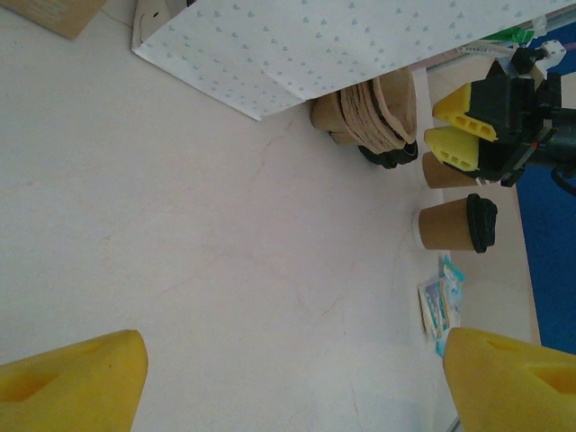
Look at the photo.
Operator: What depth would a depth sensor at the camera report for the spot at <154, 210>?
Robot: 210mm
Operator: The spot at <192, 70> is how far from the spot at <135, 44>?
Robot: 36mm
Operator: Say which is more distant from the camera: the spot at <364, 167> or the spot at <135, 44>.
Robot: the spot at <364, 167>
